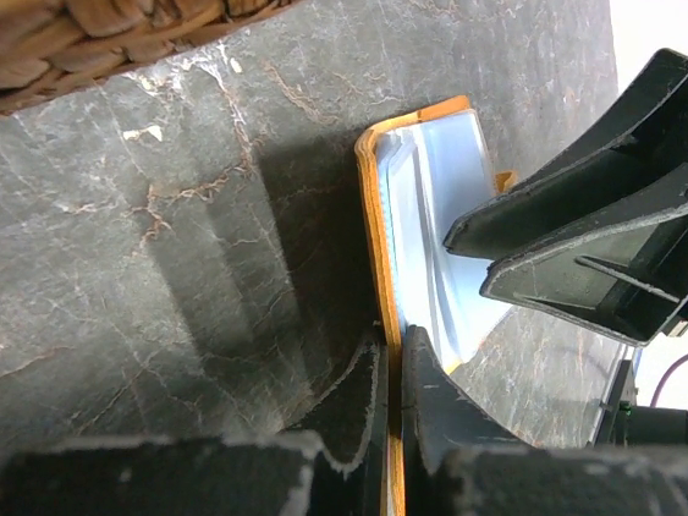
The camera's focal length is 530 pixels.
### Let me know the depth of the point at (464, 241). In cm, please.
I'd say 19.9 cm.

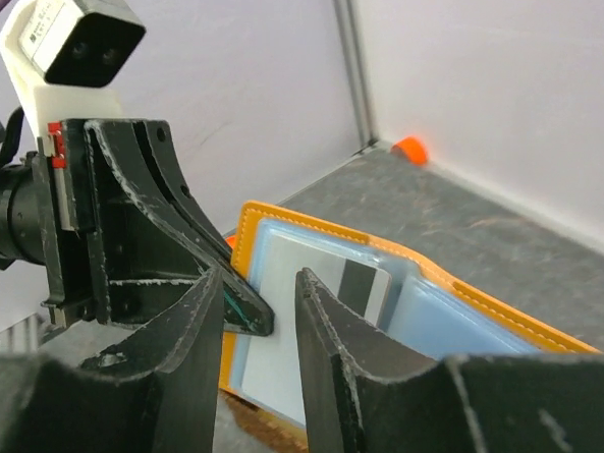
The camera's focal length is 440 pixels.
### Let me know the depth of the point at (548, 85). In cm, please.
I'd say 54.3 cm.

